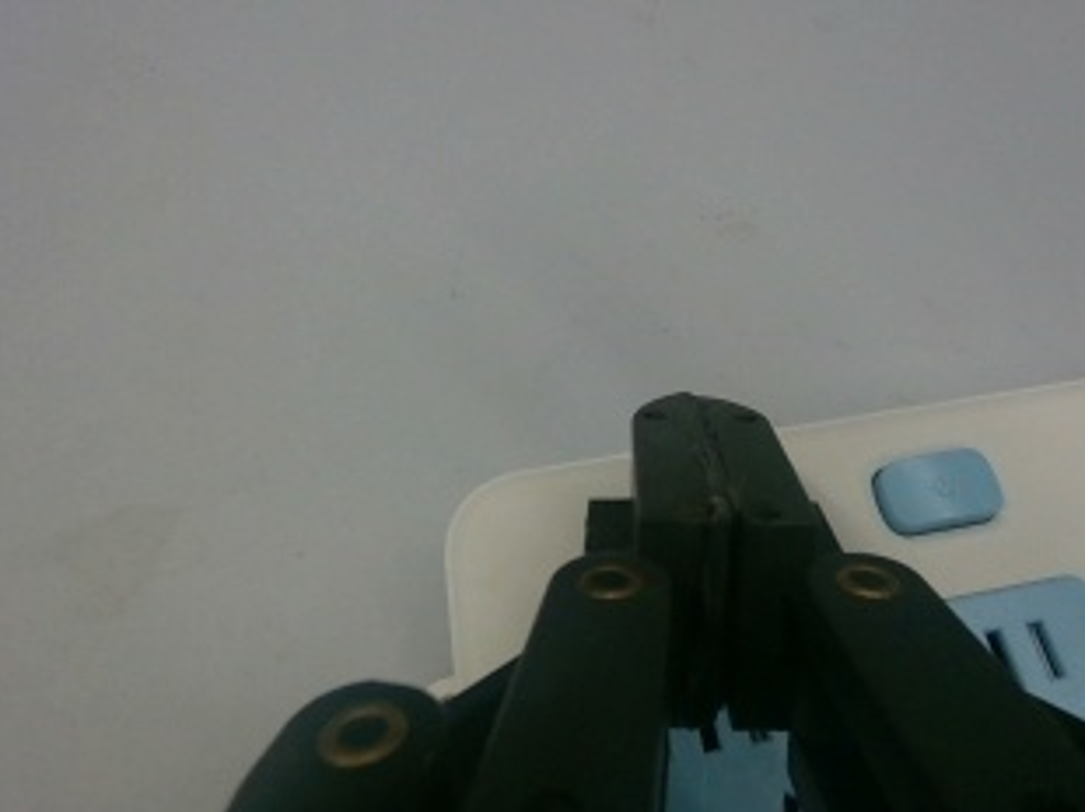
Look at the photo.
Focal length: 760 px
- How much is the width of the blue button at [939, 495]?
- 1.1 centimetres
